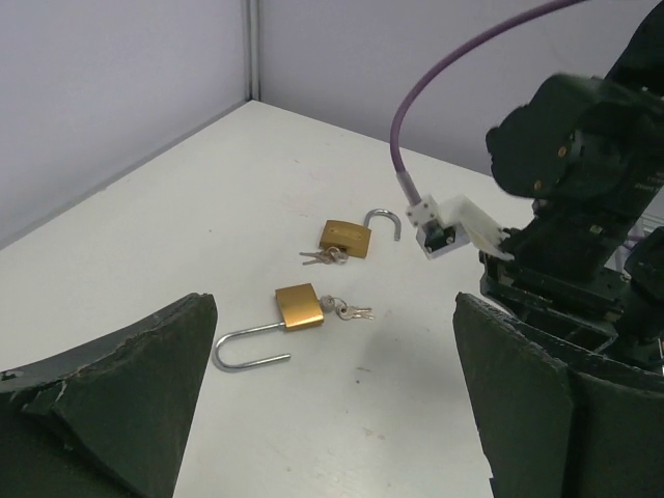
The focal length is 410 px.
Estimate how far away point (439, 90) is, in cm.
75.2
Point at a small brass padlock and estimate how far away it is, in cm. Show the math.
Location: (351, 238)
Opposite edges: (323, 232), (368, 244)
Span in the image = √((368 - 323)² + (244 - 232)²) = 47 px
Real span ≈ 6.5 cm
Distance from the camera = focal length × real span / span in the image = 410 × 6.5 / 47 = 56.7 cm
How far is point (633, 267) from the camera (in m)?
0.463
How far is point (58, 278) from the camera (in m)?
0.484
